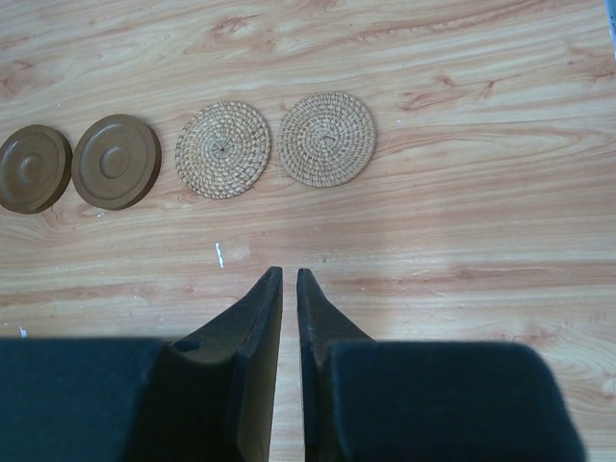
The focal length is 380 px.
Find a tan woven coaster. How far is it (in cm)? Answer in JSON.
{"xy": [223, 148], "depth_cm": 39.0}
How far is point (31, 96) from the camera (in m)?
0.47
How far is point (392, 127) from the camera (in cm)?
35.7
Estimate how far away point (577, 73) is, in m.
0.33
